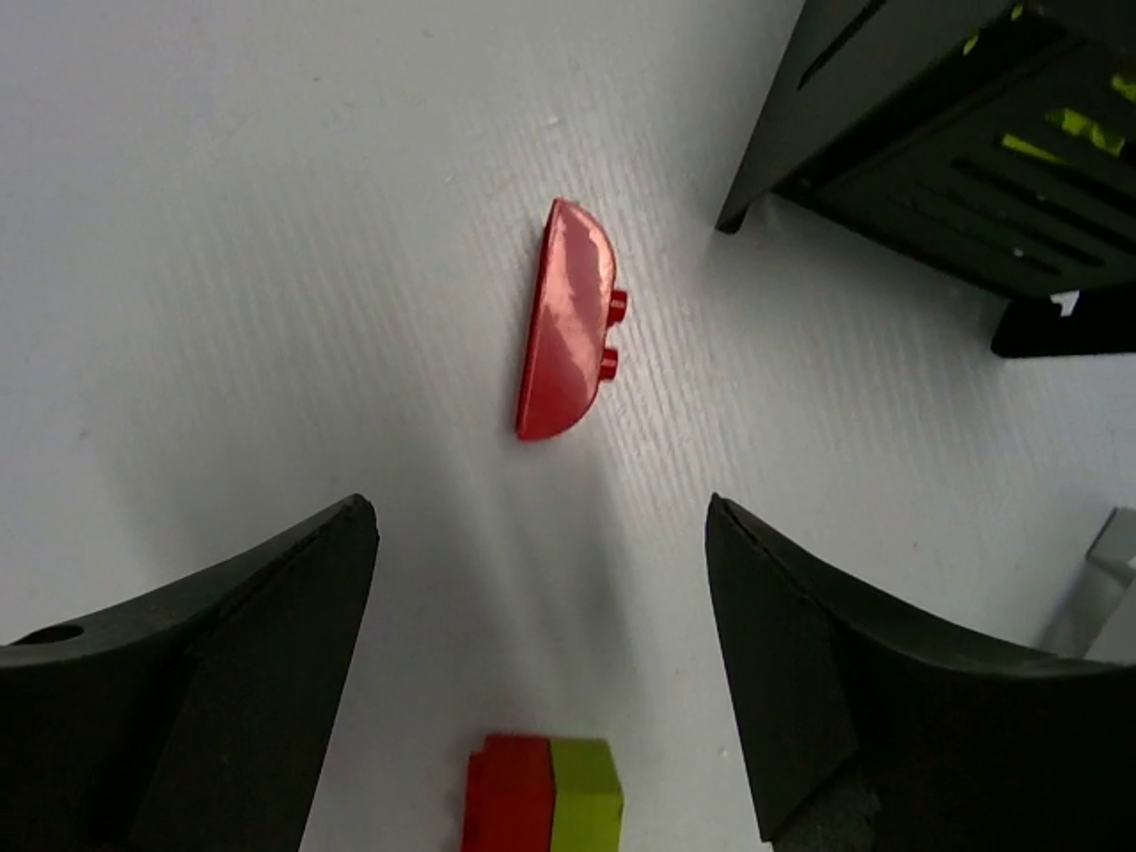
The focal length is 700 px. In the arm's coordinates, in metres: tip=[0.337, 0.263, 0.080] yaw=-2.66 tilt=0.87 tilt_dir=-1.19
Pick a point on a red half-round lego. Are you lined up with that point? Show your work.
Red half-round lego: pixel (577, 302)
Spot straight below the gripper: (523, 484)
Offset right in the picture: about 0.012 m
Offset up in the picture: about 0.050 m
Picture right, in the arm's axes = (cos(yaw), sin(yaw)) = (cos(-2.66), sin(-2.66)) = (-0.886, -0.463)
Picture up, in the arm's axes = (-sin(yaw), cos(yaw)) = (0.463, -0.886)
Move = offset right * picture right + offset up * picture up = 0.012 * (-0.886, -0.463) + 0.050 * (0.463, -0.886) = (0.013, -0.050) m
Goal = tip + move = (0.337, 0.263) + (0.013, -0.050) = (0.350, 0.213) m
Length of the move = sqrt(0.013^2 + (-0.050)^2) = 0.052 m
Lined up (within 0.02 m)? 0.052 >= 0.02, so no
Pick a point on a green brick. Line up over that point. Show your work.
Green brick: pixel (590, 794)
Spot straight below the gripper: (523, 484)
Offset right in the picture: about 0.017 m
Offset up in the picture: about -0.084 m
Picture right, in the arm's axes = (cos(yaw), sin(yaw)) = (cos(-2.66), sin(-2.66)) = (-0.886, -0.463)
Picture up, in the arm's axes = (-sin(yaw), cos(yaw)) = (0.463, -0.886)
Move = offset right * picture right + offset up * picture up = 0.017 * (-0.886, -0.463) + (-0.084) * (0.463, -0.886) = (-0.054, 0.067) m
Goal = tip + move = (0.337, 0.263) + (-0.054, 0.067) = (0.283, 0.330) m
Length of the move = sqrt((-0.054)^2 + 0.067^2) = 0.086 m
Lined up before moving (within 0.02 m)? 0.086 >= 0.02, so no
